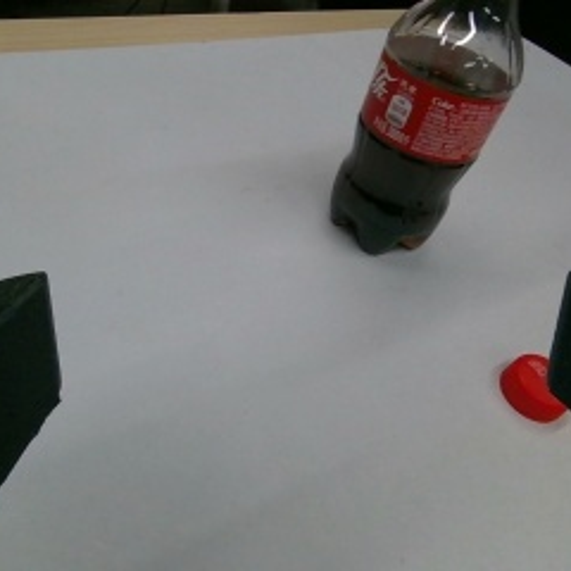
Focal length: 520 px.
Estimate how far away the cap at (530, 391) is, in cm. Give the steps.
Real span ≈ 3.0 cm
Edge pixels: (518, 358), (542, 423)
Apparent span = √((542 - 518)² + (423 - 358)²) = 69 px
Depth = focal length × real span / apparent span = 520 × 3.0 / 69 = 22.6 cm
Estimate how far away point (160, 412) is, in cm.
19.4
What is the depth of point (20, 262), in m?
0.224
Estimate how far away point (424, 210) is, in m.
0.264
